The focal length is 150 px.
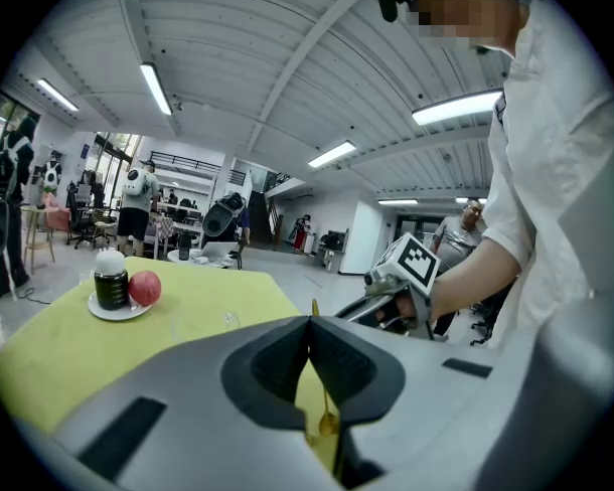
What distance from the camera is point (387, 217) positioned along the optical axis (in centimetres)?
428.7

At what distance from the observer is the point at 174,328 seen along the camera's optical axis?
20.3cm

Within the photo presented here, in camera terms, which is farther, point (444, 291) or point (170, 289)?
point (170, 289)

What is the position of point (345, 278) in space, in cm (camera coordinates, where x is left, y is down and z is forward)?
(-101.5, 86.0, 387.3)

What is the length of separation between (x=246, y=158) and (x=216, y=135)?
2.646 feet

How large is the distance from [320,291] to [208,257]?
6.910 ft

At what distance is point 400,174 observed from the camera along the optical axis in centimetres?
269.0

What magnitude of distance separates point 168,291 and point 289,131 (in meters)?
2.747

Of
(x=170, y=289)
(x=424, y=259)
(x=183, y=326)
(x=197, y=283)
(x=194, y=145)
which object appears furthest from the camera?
(x=194, y=145)

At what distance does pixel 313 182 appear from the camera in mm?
3766

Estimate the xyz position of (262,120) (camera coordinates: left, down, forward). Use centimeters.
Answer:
(66.1, -186.3, 181.9)

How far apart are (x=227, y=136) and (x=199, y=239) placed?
7.294 feet

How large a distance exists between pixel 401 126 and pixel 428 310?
2.394m

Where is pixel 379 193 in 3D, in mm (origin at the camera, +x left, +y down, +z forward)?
(-2007, -1423, 3825)

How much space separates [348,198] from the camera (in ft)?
12.974

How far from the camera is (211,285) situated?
0.413 meters

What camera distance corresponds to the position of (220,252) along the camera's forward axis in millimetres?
1005

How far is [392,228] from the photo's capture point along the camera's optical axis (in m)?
4.444

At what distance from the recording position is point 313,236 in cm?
465.8

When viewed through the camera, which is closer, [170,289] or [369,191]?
[170,289]

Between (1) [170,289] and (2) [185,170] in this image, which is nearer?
(1) [170,289]

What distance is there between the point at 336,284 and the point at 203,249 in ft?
9.310

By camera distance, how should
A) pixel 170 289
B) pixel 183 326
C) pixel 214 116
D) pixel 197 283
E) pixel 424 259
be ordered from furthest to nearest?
pixel 214 116 > pixel 197 283 > pixel 170 289 > pixel 183 326 > pixel 424 259
